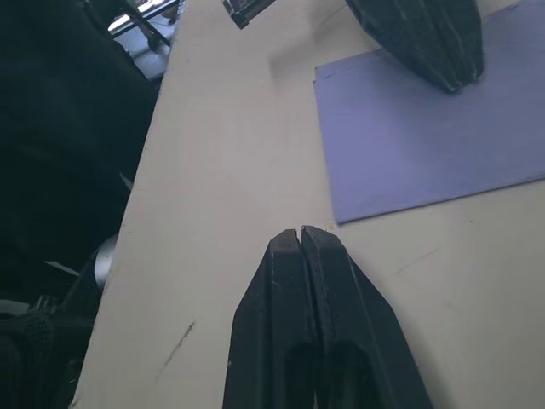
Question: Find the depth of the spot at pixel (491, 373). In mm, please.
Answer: 72 millimeters.

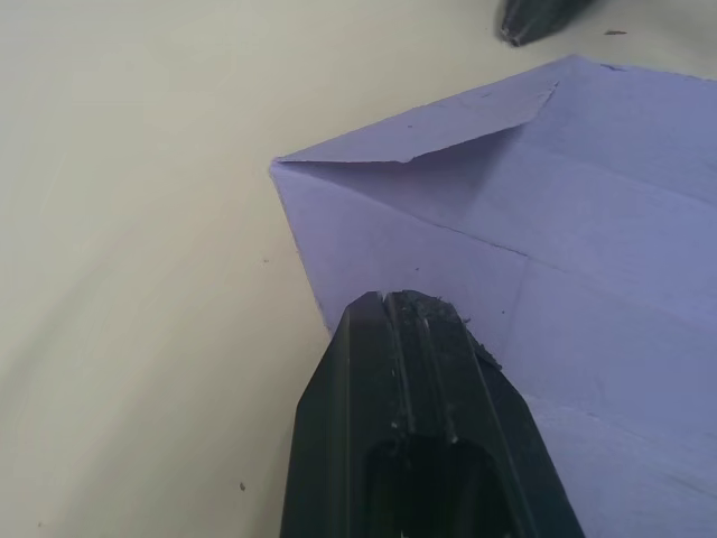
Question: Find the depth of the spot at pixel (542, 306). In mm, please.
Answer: 100 millimeters.

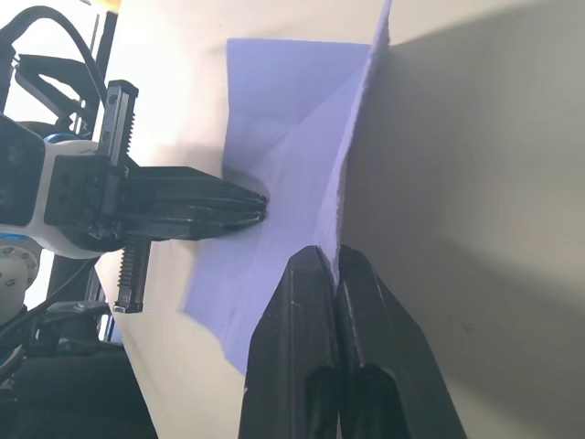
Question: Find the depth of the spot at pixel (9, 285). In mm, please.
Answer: 253 millimeters.

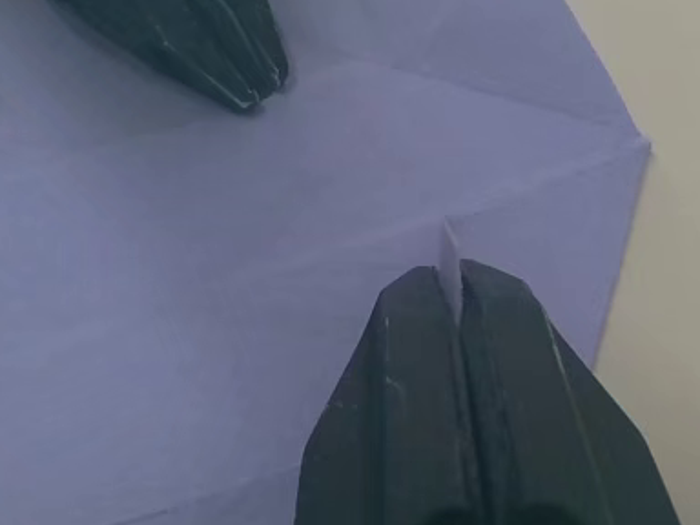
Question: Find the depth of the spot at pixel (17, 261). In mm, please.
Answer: 103 millimeters.

